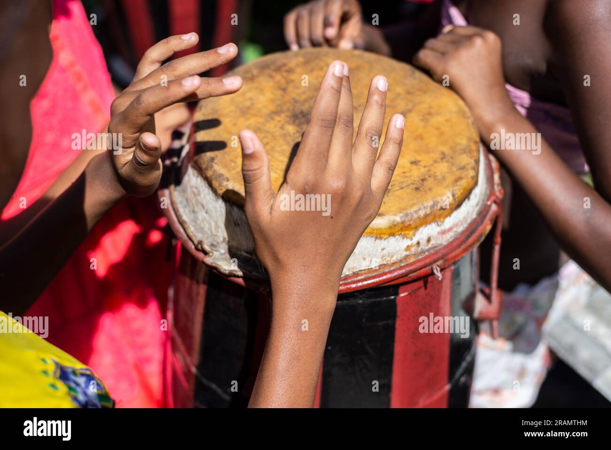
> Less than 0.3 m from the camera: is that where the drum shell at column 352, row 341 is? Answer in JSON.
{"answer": false}
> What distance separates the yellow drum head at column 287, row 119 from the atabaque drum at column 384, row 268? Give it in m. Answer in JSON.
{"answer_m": 0.167}
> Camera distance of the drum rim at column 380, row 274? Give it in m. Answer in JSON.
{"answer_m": 0.727}
